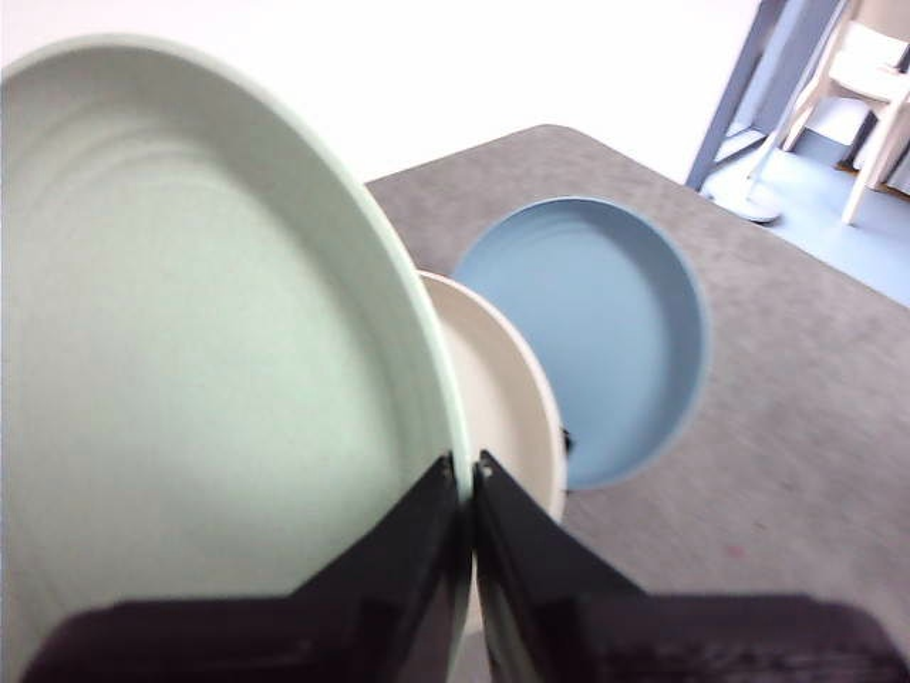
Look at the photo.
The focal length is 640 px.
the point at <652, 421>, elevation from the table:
8.8 centimeters
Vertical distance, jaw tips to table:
28.4 centimeters
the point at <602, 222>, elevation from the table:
16.7 centimeters
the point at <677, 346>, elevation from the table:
12.8 centimeters
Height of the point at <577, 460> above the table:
4.4 centimeters
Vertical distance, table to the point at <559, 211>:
16.2 centimeters
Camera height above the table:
39.4 centimeters
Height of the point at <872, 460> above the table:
0.0 centimeters
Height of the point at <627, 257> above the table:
15.4 centimeters
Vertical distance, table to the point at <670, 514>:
0.0 centimeters
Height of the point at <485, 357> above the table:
15.8 centimeters
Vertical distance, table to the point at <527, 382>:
17.2 centimeters
